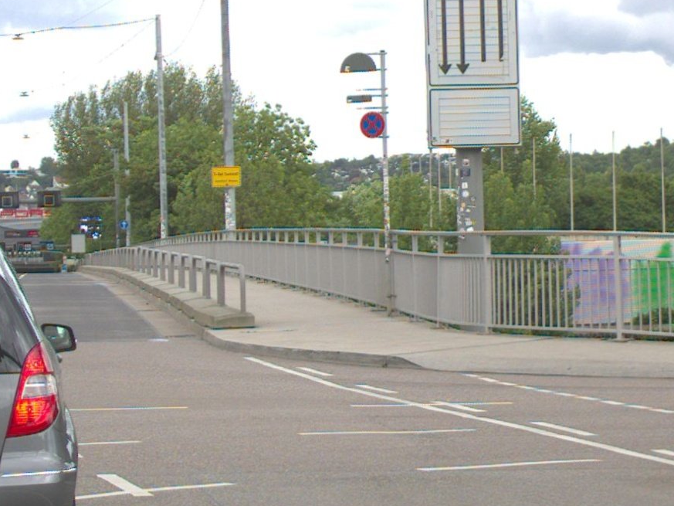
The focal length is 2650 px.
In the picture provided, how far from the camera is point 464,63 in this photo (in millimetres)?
35417

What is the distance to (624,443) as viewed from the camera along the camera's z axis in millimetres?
19830

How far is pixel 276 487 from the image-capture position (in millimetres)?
16264

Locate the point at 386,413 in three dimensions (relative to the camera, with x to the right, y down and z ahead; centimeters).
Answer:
(44, 140, 2326)

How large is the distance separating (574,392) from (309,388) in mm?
2728

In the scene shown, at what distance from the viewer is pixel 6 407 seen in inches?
419

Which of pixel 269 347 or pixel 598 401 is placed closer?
pixel 598 401

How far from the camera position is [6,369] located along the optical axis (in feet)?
35.0

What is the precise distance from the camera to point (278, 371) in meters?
29.6

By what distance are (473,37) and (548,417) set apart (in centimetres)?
1358

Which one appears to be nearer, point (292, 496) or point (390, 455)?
point (292, 496)

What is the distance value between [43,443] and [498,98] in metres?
25.1

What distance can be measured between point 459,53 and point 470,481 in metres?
19.2

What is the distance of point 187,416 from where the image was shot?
22.6 meters

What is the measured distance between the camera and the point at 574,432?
20.9 meters

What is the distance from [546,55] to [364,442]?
18.8 m

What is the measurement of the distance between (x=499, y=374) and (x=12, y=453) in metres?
19.0

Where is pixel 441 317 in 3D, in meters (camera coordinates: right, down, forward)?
(1.52, 0.92, 38.25)

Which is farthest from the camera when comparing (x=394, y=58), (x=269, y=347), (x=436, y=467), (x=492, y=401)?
(x=394, y=58)

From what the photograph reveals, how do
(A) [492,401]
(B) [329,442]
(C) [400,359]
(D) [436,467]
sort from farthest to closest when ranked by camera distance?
(C) [400,359], (A) [492,401], (B) [329,442], (D) [436,467]

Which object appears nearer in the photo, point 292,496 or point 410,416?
point 292,496

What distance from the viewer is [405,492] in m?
16.0

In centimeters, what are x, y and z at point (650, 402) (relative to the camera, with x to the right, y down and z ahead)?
(292, 138, 2474)
